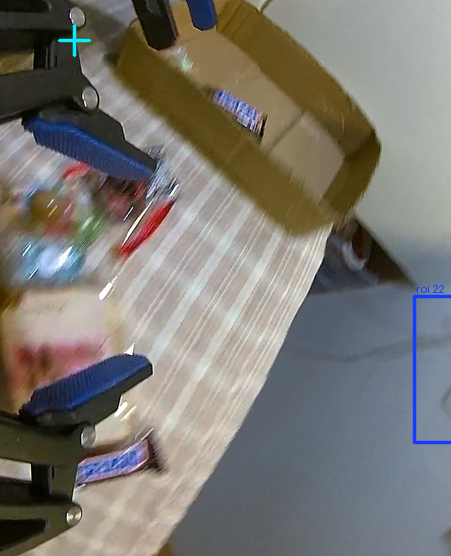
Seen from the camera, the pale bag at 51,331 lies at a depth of 15.7 centimeters.
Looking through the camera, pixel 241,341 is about 24.7 centimeters away.
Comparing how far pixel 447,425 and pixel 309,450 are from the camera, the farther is pixel 309,450.
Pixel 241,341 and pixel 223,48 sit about 32.5 centimeters from each other.
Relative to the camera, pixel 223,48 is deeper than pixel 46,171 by 8.8 centimeters.
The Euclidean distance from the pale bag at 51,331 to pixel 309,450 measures 61.7 centimeters.
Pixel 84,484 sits 16.1 centimeters from the camera.
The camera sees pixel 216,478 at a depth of 73.8 centimeters.
